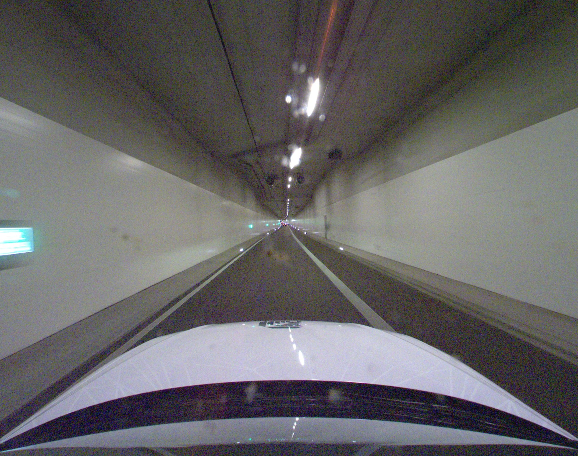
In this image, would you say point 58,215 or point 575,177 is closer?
point 58,215

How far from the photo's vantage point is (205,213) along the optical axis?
1115cm

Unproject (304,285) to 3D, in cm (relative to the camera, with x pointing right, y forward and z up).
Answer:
(37, 646, -139)

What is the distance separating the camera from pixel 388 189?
10338 mm

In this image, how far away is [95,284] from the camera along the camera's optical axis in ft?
14.2

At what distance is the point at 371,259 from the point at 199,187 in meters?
7.41

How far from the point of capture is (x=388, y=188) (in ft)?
34.0

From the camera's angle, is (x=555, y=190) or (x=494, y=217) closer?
(x=555, y=190)

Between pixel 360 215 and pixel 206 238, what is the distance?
8123mm

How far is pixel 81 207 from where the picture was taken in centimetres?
407

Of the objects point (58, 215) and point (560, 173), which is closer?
point (58, 215)

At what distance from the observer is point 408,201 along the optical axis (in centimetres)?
885

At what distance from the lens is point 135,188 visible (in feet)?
18.6

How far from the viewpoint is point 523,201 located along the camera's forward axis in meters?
4.80

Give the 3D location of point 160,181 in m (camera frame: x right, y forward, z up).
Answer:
(-3.51, 6.90, 1.24)

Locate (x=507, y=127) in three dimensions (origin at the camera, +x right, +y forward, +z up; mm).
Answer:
(4025, 4990, 1847)

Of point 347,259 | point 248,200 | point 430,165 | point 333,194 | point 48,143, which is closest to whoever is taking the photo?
point 48,143

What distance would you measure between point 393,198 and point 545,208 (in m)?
5.58

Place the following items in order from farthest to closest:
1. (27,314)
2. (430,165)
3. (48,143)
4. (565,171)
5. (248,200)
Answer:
(248,200)
(430,165)
(565,171)
(48,143)
(27,314)

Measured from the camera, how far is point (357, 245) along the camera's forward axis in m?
14.9

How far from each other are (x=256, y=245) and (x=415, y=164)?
12617 millimetres

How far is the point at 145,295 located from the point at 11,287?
9.70ft

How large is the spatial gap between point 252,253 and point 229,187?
503 cm
